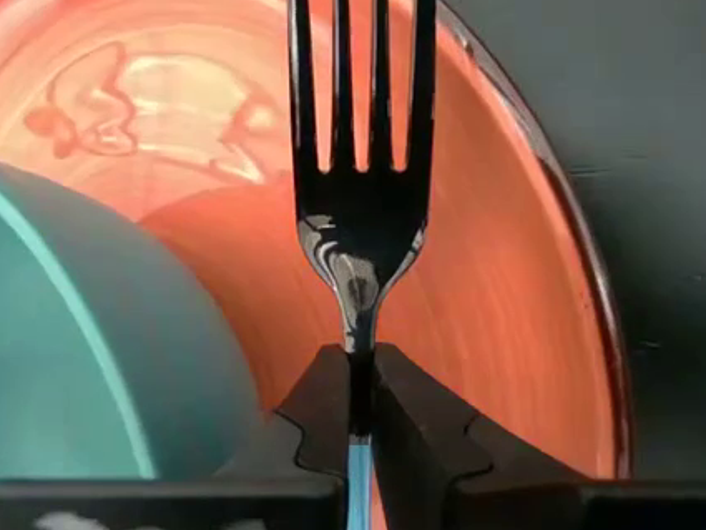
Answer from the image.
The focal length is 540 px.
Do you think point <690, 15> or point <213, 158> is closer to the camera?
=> Going with point <690, 15>.
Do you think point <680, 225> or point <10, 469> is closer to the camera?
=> Going with point <680, 225>.
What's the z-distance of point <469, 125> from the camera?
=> Maybe 11.5 cm.
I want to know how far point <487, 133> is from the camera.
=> 11.3 cm.
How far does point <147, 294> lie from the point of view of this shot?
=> I'd say 9.5 cm.
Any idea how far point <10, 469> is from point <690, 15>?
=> ~21.7 cm
